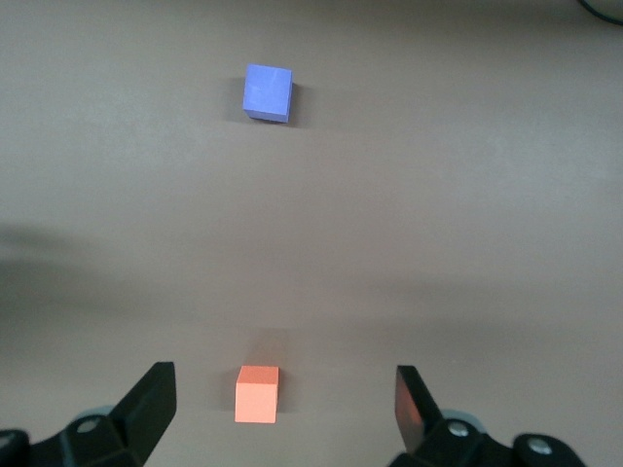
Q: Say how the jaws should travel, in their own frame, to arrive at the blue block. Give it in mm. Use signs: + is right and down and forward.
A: (-46, -222, +368)
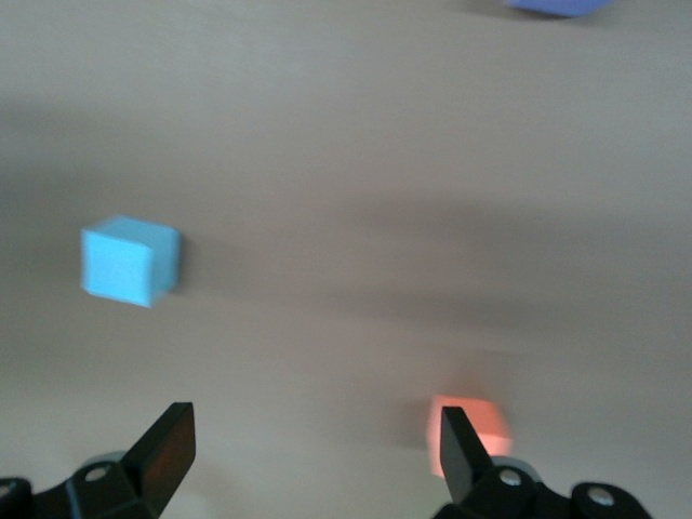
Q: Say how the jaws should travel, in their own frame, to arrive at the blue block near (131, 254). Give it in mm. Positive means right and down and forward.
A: (-182, -41, +218)
